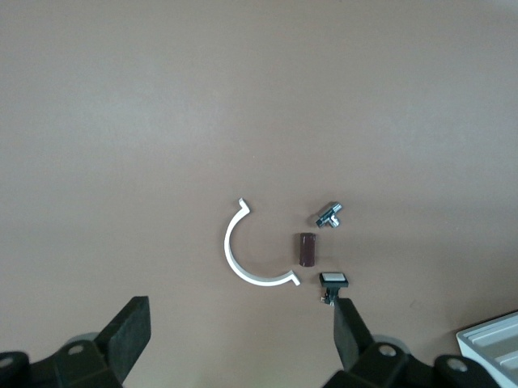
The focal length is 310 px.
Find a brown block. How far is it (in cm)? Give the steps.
Pixel: (307, 249)
Opposite edges: (306, 267), (308, 233)
Size in pixels = √((308 - 306)² + (267 - 233)²) = 34 px
True size ≈ 6.5 cm
Depth = focal length · true size / size in pixels = 310 · 6.5 / 34 = 59.3 cm
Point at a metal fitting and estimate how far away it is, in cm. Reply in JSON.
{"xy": [329, 215], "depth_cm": 59.3}
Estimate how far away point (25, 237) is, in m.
0.608
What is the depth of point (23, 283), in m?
0.621
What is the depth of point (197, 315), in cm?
63.5
